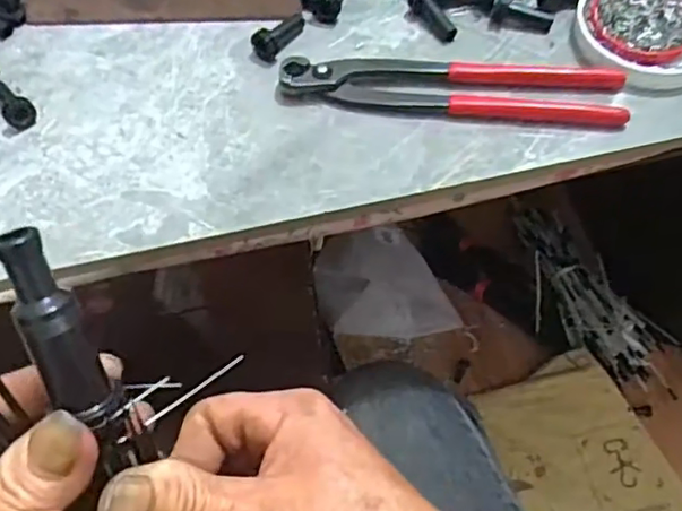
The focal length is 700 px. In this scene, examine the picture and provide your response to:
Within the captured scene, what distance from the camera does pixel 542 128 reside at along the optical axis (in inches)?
16.19

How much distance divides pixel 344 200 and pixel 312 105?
75mm

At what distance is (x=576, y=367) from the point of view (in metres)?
1.131

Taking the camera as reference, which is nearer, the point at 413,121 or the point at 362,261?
the point at 413,121

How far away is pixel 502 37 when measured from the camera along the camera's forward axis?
0.450 m

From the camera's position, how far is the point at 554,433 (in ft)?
3.559

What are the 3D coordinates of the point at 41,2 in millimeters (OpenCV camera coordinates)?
(-201, -170, 474)

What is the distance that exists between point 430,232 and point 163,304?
49.4cm

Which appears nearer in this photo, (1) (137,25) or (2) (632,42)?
(2) (632,42)

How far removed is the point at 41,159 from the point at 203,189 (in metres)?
0.102

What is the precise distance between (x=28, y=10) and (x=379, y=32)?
236 millimetres

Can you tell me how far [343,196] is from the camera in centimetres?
38.8

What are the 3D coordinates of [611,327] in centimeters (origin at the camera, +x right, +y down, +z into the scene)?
(43.0, 11.4, 112.0)

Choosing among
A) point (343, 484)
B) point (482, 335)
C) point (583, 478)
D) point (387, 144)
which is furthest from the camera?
point (482, 335)

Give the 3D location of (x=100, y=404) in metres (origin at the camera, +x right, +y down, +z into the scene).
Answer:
(-0.075, 0.046, 0.219)

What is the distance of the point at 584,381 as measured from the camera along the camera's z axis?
1.113 m

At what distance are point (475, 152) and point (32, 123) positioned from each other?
0.266 metres

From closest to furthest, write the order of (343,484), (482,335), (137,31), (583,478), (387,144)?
(343,484) → (387,144) → (137,31) → (583,478) → (482,335)

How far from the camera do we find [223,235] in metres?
0.384

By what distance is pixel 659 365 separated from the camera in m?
1.133

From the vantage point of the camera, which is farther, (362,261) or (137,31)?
(362,261)

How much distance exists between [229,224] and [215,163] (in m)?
0.044

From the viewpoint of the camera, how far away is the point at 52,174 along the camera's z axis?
0.408 m
